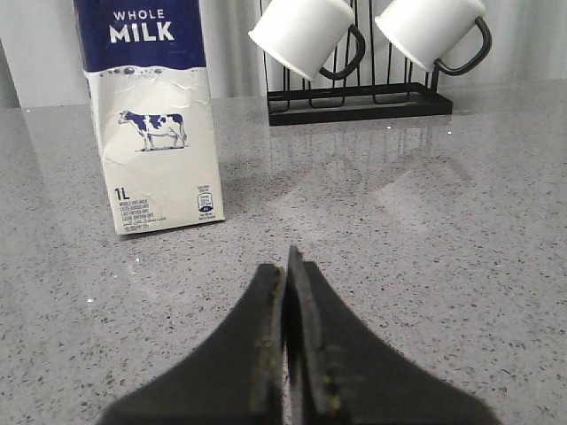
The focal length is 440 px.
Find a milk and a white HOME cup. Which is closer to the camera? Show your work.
Milk: at (143, 50), depth ≈ 25.9 cm
White HOME cup: at (423, 28), depth ≈ 47.0 cm
Comparison: 25.9 < 47.0
Answer: milk
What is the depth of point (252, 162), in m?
0.433
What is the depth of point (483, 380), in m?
0.185
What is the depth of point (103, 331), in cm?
22.4
